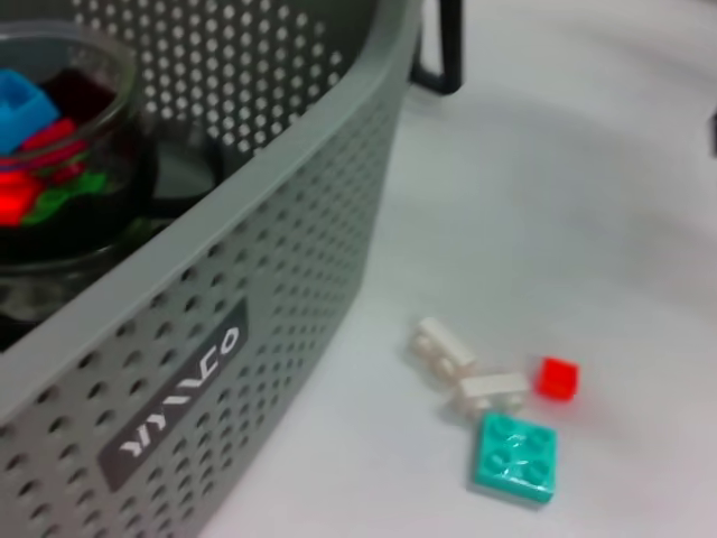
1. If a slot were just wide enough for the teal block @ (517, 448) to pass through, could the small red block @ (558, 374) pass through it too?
Yes.
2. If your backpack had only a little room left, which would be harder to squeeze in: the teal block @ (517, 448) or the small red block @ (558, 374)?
The teal block.
